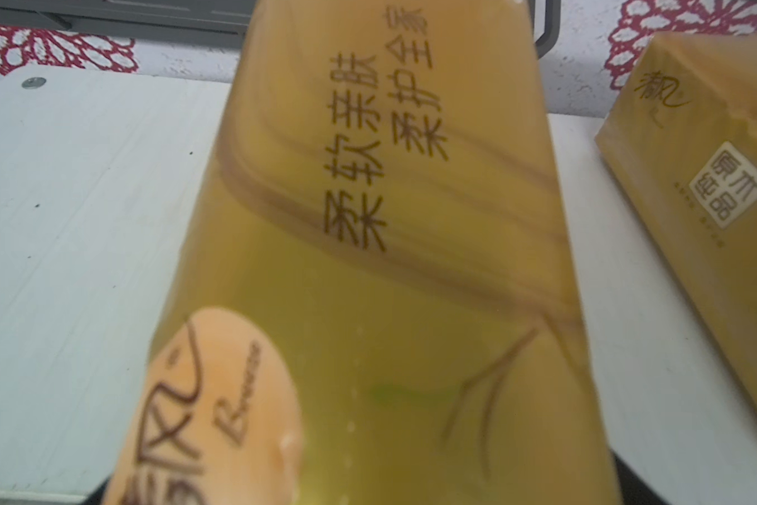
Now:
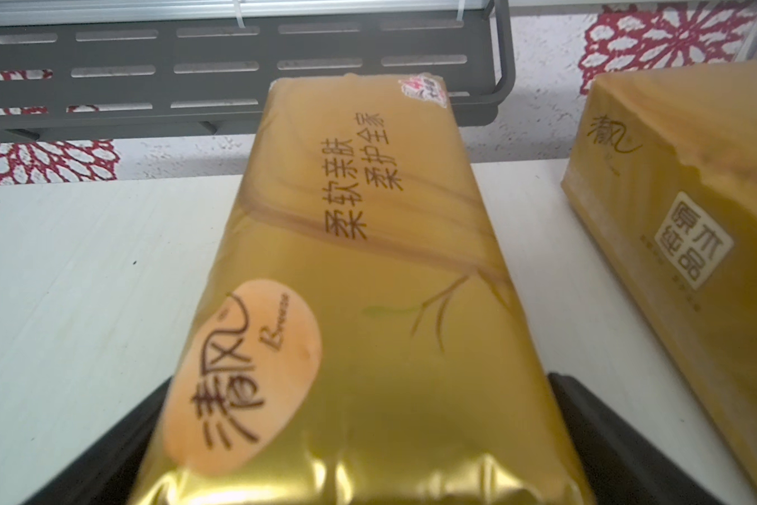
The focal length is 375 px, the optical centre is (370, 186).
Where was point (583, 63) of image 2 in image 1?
[613, 36]
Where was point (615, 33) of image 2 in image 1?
[650, 10]
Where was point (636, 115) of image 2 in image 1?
[691, 72]
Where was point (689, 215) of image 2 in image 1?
[730, 163]
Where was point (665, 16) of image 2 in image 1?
[701, 0]
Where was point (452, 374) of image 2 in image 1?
moved
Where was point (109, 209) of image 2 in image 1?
[159, 102]
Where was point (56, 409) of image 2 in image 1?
[131, 266]
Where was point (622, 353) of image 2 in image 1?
[640, 282]
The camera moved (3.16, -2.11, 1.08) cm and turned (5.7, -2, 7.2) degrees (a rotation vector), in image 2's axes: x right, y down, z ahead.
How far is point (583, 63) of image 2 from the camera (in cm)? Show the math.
Same point in image 1: (613, 36)
Lens distortion: small, but non-square pixels can throw off triangulation
Estimated depth ≈ 40.8 cm
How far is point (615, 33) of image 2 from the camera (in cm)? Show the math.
Same point in image 1: (650, 10)
Lens distortion: small, but non-square pixels can throw off triangulation
Estimated depth ≈ 39.0 cm
